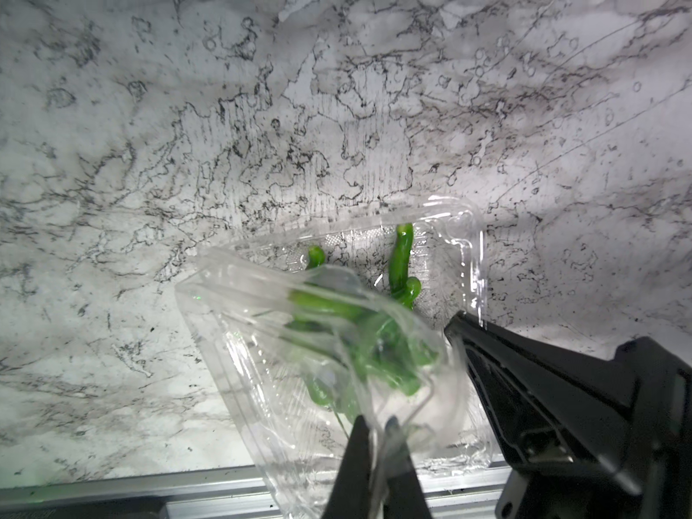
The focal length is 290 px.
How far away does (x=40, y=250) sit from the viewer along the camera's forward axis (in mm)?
186

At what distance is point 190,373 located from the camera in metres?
0.216

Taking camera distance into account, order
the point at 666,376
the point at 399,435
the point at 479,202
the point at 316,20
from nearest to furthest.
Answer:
the point at 399,435, the point at 666,376, the point at 316,20, the point at 479,202

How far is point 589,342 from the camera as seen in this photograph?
0.739 feet

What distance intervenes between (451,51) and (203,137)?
14.7 centimetres

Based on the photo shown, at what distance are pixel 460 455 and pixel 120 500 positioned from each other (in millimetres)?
287

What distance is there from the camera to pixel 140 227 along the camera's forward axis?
0.185 m

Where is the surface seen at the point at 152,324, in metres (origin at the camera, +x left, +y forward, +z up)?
(0.127, 0.204, -0.041)

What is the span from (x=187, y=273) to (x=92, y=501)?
0.204m

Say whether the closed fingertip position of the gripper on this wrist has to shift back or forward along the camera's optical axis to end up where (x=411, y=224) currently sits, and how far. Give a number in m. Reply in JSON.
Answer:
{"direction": "forward", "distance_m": 0.094}

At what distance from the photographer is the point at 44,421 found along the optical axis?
0.729ft

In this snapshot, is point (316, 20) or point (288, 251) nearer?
point (316, 20)

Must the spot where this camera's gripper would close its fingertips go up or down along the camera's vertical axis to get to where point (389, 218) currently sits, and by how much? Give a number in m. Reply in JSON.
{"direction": "up", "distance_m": 0.077}

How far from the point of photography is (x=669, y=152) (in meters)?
0.182

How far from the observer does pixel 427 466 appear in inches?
10.09

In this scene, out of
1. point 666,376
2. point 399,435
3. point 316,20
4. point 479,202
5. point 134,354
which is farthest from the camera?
point 134,354

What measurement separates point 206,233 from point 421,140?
14.3 cm

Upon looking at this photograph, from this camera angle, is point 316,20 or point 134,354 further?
point 134,354

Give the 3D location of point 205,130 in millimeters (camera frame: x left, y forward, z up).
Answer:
(77, 170, 67)

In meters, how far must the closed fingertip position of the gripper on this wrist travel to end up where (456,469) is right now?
0.232

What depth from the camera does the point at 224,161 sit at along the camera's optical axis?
6.89 inches

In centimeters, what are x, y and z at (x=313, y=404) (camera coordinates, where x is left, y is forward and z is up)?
(2.4, 22.4, -10.4)

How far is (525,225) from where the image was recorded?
19.3 centimetres

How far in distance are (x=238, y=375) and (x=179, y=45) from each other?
0.191 meters

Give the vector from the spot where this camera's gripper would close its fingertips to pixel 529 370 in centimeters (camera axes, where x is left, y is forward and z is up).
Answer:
(-6.9, 2.1, 0.8)

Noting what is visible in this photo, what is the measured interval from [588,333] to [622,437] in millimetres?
164
